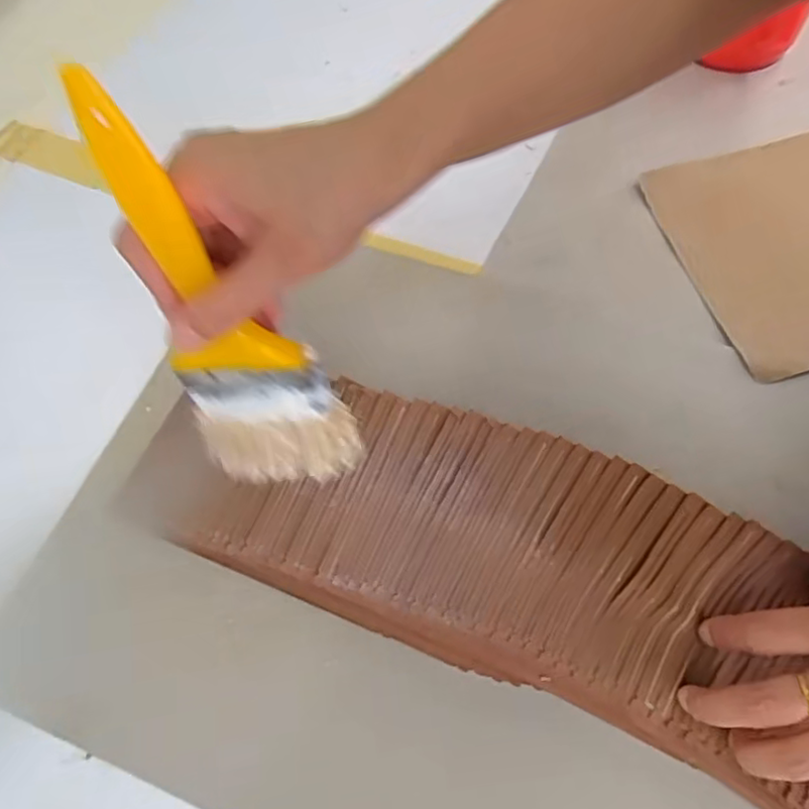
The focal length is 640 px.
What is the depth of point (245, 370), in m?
0.269
